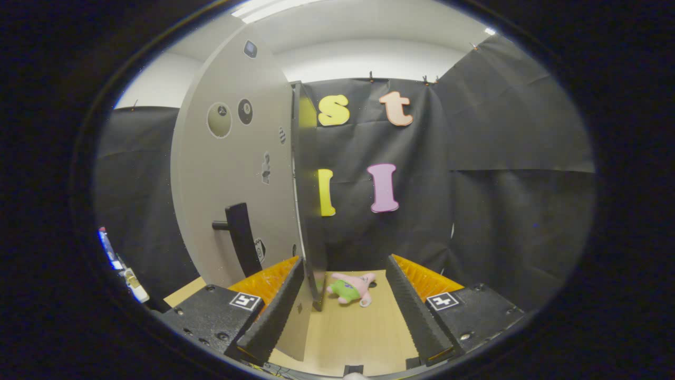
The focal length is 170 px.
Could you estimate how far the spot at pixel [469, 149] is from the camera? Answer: 0.743 m, roughly.
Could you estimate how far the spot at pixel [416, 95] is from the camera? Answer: 0.906 m, roughly.
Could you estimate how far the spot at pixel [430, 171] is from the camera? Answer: 0.958 m, roughly.
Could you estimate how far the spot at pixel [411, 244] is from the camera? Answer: 1.011 m, roughly.
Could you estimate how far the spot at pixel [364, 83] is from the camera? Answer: 0.951 m, roughly.
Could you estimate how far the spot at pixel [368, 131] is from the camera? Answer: 0.982 m, roughly.
